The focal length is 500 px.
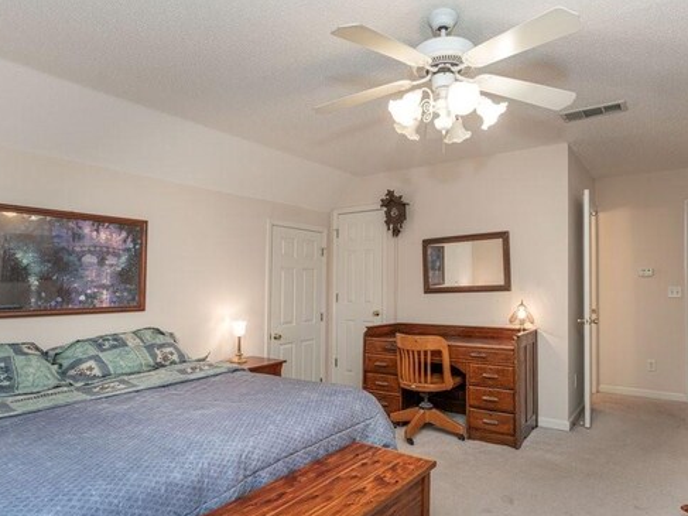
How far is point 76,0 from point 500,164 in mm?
3601

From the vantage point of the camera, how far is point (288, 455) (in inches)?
81.7

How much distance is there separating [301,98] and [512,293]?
2.59 metres

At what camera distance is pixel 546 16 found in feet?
5.08

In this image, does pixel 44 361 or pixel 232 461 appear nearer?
pixel 232 461

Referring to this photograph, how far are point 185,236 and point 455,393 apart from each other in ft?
9.14

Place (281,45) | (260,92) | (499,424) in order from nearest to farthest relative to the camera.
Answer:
(281,45)
(260,92)
(499,424)

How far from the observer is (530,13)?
82.6 inches

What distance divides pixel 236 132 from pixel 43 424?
2471 millimetres

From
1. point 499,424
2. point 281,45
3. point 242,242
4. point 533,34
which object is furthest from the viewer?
point 242,242

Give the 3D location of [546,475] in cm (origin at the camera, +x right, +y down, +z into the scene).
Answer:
(129, 140, 324)

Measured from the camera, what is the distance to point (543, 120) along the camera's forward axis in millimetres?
3592

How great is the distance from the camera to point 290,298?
504 cm

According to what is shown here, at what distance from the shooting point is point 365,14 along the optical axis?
6.92 ft

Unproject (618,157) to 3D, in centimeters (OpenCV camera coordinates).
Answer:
(254, -93, 467)

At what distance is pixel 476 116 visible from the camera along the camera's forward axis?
351 cm

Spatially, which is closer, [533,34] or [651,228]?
[533,34]

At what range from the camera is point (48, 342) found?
309cm

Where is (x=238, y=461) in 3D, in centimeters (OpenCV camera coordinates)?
(-40, 76, 185)

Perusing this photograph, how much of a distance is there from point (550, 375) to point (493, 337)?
550mm

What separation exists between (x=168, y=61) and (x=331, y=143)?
5.88 feet

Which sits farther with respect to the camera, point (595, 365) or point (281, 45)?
point (595, 365)

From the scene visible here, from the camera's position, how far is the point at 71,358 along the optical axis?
2955 millimetres
